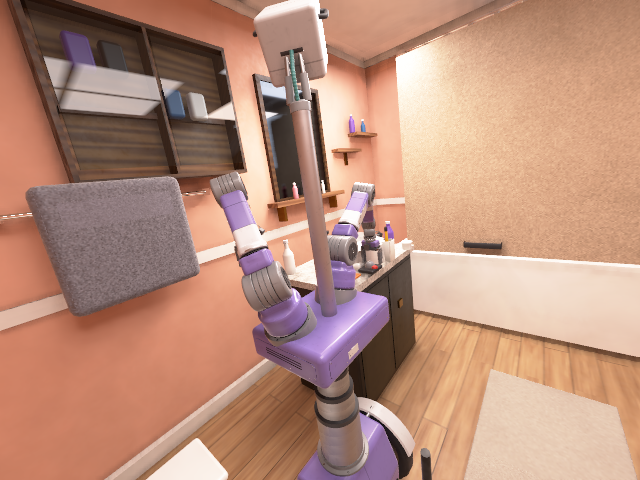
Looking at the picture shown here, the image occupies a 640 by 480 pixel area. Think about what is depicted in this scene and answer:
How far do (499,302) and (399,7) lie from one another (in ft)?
7.996

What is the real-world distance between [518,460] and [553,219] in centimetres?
160.2

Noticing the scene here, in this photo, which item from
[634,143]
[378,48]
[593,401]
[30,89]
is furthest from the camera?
[378,48]

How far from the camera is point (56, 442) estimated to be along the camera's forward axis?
114.3 cm

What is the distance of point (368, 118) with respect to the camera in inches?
120.10

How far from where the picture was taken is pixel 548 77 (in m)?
1.745

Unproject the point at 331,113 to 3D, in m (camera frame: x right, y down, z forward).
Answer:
(0.112, -1.234, 2.519)

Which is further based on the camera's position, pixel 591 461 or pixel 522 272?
pixel 522 272

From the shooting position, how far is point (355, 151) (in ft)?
8.992

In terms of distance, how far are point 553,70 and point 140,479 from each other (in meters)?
3.462

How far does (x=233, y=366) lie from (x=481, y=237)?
2.247 metres

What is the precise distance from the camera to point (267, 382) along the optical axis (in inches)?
74.33

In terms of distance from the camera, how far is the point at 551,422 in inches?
52.04

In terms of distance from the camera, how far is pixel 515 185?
200.5 cm

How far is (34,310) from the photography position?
3.500 ft

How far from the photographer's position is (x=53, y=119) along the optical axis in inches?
39.92

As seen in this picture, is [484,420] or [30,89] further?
[484,420]

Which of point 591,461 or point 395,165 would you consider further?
point 395,165

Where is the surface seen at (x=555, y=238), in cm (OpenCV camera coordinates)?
(176.5, -1.1, 193.6)

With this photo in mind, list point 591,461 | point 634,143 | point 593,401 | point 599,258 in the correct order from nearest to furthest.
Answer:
1. point 591,461
2. point 593,401
3. point 634,143
4. point 599,258

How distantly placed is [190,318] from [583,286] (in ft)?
8.203

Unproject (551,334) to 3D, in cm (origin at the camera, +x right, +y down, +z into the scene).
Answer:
(165.7, 67.6, 184.8)

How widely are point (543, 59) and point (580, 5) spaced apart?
286mm
